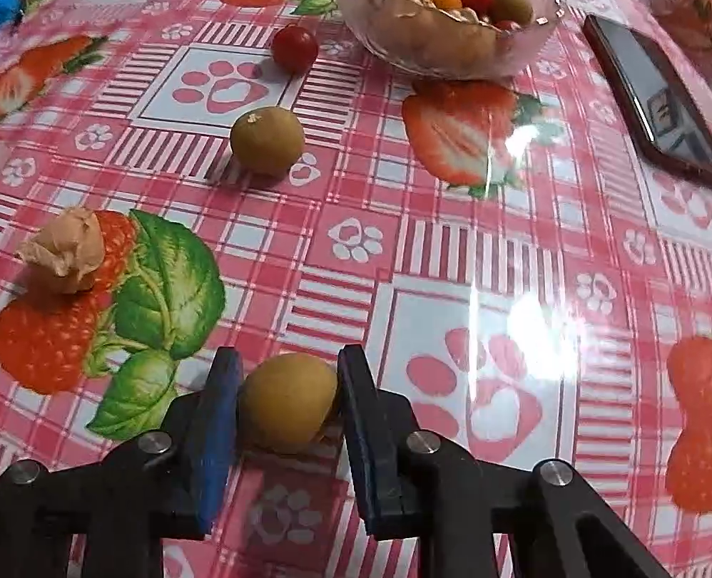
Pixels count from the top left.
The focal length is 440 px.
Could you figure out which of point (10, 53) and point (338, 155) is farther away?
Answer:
Point (10, 53).
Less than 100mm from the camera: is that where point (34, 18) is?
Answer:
Nope.
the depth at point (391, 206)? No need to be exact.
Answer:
About 159mm.
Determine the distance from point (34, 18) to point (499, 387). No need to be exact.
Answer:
About 380mm.
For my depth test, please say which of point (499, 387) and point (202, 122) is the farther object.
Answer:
Point (202, 122).
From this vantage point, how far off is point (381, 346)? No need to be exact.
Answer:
About 134mm.
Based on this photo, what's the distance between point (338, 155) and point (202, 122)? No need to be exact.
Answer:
About 62mm.
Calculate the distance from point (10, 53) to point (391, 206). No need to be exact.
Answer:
About 277mm.
